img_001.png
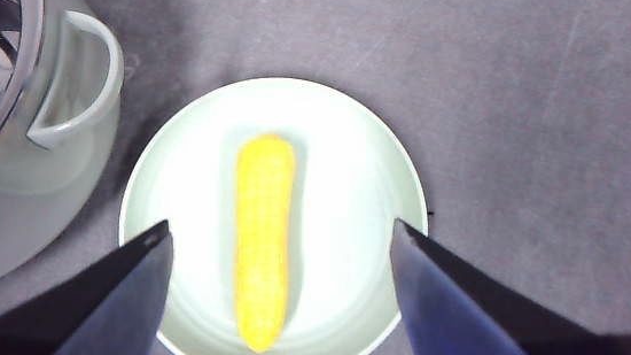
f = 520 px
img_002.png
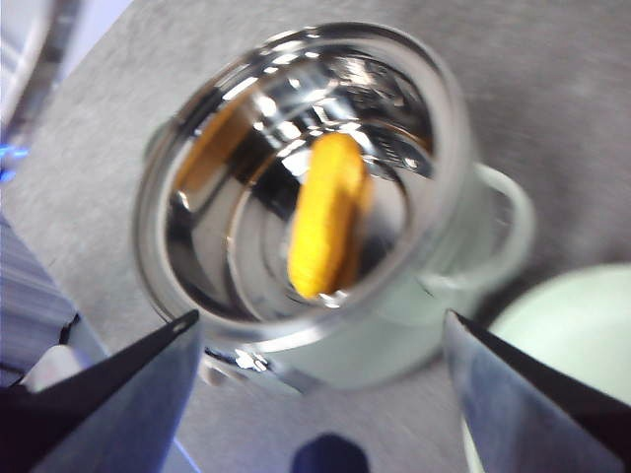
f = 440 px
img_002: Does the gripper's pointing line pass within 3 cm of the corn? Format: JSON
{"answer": true}

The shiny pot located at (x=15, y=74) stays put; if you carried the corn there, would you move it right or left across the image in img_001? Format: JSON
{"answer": "left"}

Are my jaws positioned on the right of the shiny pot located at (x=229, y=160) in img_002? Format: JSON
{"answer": true}

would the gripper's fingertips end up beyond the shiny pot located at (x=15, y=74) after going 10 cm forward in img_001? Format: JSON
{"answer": false}

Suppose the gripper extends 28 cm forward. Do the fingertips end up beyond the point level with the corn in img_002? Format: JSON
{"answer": true}

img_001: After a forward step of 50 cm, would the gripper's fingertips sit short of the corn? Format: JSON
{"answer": false}

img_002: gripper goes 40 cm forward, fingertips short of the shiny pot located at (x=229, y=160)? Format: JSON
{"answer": false}

